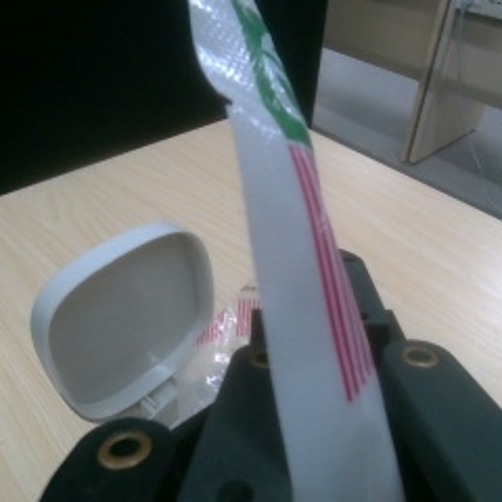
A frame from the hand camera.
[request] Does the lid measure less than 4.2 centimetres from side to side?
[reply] no
